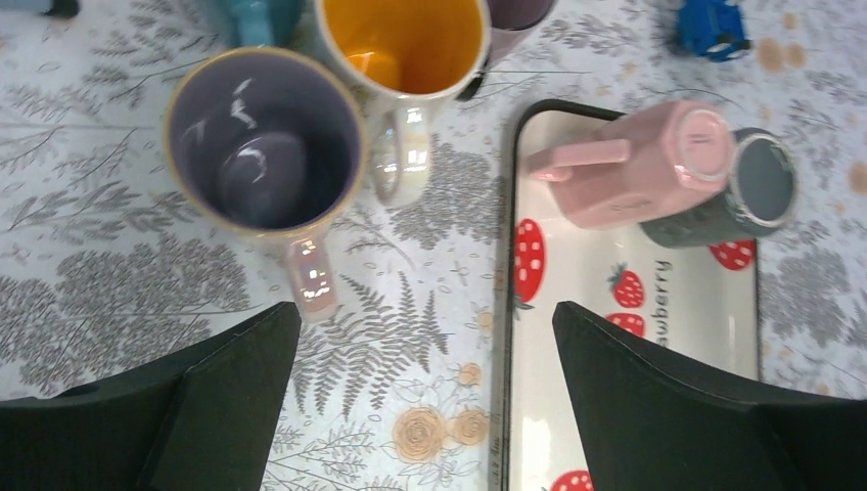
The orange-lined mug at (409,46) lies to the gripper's left.
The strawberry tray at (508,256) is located 197 mm from the end effector's fingertips.
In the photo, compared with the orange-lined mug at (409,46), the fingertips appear lower.
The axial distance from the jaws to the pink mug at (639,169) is 140 mm.
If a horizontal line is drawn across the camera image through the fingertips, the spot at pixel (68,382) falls below it.
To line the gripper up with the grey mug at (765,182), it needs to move 249 mm right.
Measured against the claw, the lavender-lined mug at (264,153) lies left.
